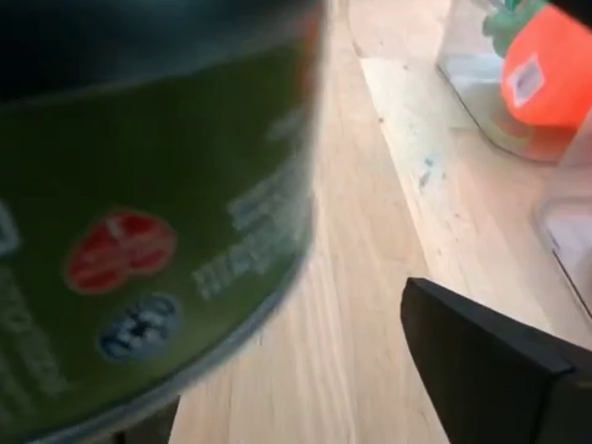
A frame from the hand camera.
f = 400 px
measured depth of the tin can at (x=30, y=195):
4.5 cm
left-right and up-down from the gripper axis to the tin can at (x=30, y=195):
left by 3.6 cm, up by 4.3 cm
